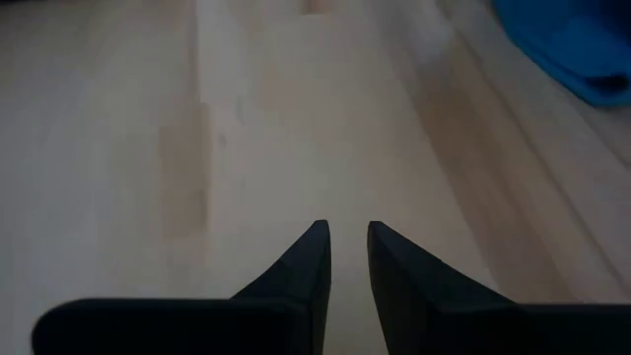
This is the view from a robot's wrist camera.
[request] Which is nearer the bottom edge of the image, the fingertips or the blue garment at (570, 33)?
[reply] The fingertips
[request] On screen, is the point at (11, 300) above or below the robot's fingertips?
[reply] Below
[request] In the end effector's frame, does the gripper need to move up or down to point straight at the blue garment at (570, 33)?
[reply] Up
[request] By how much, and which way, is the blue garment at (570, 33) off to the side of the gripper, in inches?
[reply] Right by 5.8 in
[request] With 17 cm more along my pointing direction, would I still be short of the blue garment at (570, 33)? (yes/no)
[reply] No
